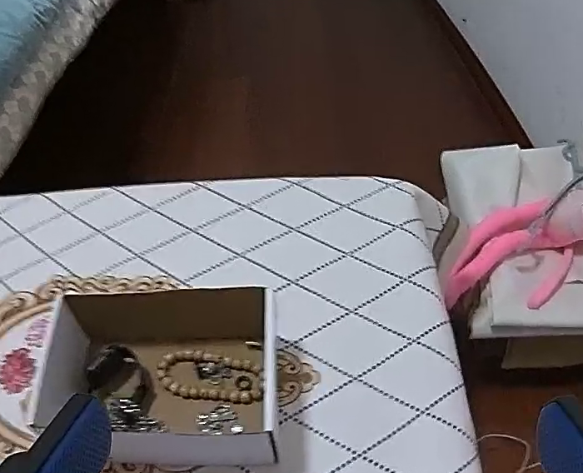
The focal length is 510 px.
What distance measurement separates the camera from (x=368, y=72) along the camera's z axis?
1585mm

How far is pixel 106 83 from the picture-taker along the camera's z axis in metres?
1.608

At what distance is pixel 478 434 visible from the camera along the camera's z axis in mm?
787

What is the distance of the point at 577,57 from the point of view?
2.971ft

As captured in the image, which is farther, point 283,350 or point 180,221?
point 180,221

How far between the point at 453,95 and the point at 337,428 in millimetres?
1345

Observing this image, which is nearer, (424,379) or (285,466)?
(285,466)

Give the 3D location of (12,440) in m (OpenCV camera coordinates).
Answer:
(-0.243, 0.172, 0.371)

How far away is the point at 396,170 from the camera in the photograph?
4.145 ft

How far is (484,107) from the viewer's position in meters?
1.455

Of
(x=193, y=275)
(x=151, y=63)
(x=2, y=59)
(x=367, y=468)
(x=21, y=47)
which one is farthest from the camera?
(x=151, y=63)

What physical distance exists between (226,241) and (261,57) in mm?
1303

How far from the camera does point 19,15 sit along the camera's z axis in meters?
0.755

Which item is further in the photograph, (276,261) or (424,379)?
(276,261)

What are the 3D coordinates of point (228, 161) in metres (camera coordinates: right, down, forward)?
(-0.161, -0.190, 1.299)

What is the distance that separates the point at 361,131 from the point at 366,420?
1.090 m

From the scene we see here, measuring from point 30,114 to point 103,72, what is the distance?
3.181 ft

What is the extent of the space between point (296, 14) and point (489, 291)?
154.2cm

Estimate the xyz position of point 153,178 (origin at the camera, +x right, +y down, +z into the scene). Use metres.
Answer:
(-0.351, -0.148, 1.273)

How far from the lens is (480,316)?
0.741 metres

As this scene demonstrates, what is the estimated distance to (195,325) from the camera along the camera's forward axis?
1.371 ft

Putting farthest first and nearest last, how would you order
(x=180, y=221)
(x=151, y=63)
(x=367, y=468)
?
(x=151, y=63) > (x=180, y=221) > (x=367, y=468)

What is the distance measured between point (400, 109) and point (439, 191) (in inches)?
14.06
